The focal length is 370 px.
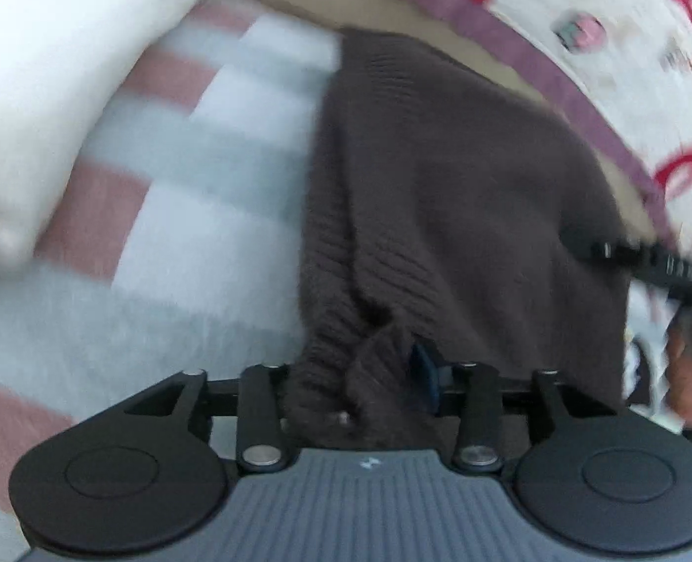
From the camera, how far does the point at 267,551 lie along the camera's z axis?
0.043m

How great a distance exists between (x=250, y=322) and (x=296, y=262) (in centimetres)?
4.5

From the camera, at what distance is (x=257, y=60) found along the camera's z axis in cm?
27.1

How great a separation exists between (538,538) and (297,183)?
0.732 feet

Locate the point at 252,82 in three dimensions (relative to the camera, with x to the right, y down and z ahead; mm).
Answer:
(-76, -155, 254)

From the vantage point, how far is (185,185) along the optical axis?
0.612 feet

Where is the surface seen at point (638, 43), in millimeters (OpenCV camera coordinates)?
(409, -337, 311)

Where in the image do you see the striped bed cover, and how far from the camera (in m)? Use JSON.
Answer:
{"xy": [205, 154], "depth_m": 0.203}

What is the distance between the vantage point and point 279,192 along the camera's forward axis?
0.219 m

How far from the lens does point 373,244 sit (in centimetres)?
16.9

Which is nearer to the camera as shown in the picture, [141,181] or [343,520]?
[343,520]

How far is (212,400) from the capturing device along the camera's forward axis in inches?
3.63

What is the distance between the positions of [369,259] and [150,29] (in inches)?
8.54

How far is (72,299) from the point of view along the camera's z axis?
13.1cm

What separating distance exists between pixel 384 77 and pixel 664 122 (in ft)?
1.829

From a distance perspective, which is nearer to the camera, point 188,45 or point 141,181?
point 141,181

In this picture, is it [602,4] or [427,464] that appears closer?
[427,464]

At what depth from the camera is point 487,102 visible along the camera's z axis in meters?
0.231
